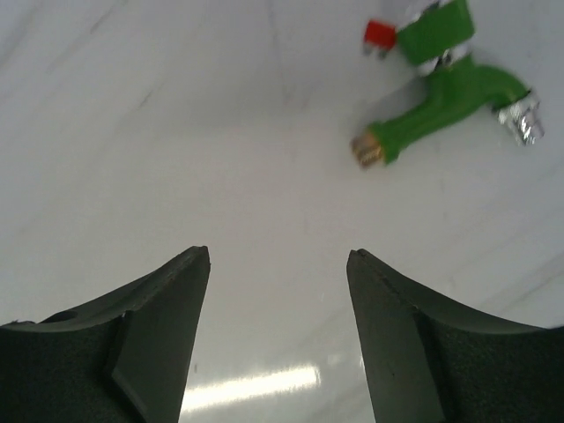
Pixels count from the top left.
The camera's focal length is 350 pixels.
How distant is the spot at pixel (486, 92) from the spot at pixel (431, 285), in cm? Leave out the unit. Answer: 12.3
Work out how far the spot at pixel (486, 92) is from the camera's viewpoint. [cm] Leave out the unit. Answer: 19.2
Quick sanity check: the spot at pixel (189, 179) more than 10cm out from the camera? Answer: Yes.
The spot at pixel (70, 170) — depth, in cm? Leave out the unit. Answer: 22.4
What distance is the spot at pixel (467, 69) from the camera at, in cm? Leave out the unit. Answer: 18.9
